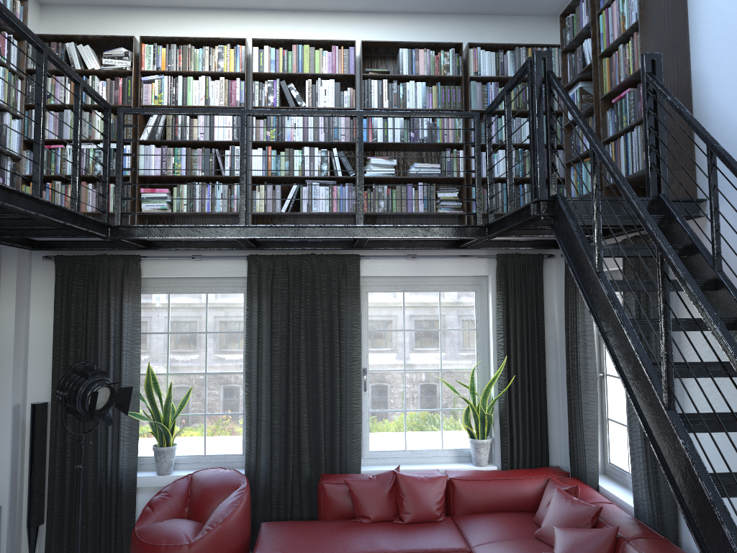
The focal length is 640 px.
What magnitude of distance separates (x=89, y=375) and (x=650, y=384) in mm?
3607

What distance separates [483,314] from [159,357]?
110 inches

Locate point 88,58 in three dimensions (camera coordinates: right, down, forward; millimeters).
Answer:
(-2256, -1550, 5145)

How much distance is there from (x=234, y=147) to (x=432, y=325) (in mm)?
2253

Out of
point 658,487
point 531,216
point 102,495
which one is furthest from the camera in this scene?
point 102,495

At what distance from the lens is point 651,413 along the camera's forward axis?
2.42 meters

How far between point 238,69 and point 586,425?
155 inches

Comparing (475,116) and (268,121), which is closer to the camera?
(475,116)

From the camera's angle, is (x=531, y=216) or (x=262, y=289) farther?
(x=262, y=289)

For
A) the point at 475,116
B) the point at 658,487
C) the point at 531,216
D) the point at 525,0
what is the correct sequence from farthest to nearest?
the point at 525,0 > the point at 475,116 > the point at 658,487 > the point at 531,216

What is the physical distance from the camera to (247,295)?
5.27 meters

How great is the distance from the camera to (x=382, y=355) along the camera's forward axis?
552 centimetres

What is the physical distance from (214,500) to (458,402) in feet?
7.07

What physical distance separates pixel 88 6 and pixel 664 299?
520 cm

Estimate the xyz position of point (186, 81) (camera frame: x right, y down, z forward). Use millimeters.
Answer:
(-1488, -1379, 5200)

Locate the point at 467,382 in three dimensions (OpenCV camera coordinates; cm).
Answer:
(86, 115, 554)

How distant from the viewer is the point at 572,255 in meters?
3.19

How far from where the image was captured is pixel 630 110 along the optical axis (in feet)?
12.6

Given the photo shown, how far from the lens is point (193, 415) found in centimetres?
535

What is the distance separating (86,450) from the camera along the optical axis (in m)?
5.07

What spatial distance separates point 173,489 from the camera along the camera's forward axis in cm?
482

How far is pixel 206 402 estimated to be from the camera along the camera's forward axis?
17.6 feet

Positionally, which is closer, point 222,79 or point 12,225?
point 12,225
